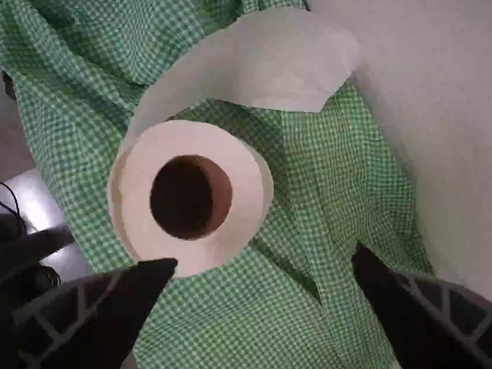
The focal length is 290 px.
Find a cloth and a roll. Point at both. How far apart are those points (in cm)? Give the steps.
Cloth: pixel (257, 349), depth ≈ 28.7 cm
Roll: pixel (192, 137), depth ≈ 15.8 cm
Difference in the image plane ≈ 20.0 cm
Depth difference = 28.7 - 15.8 = 12.9 cm
Straight-line distance = √(difference in the image plane² + depth difference²) = √(20.0² + 12.9²) = 23.8 cm
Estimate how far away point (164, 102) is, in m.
0.162
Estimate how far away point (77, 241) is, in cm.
21.9
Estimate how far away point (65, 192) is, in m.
0.212
